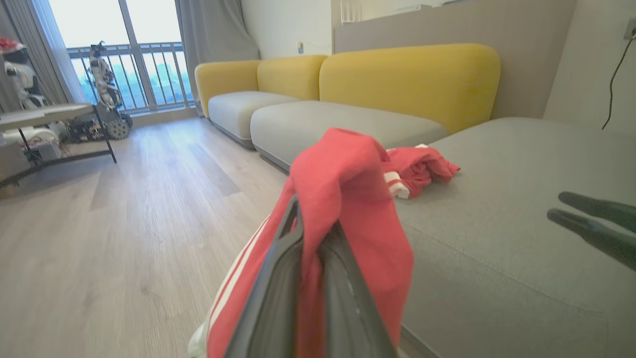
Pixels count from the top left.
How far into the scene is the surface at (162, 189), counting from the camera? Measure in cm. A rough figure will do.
141 cm
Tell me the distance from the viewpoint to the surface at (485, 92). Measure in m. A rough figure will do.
1.09 m
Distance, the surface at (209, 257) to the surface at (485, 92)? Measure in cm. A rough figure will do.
137 cm
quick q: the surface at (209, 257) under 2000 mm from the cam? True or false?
true
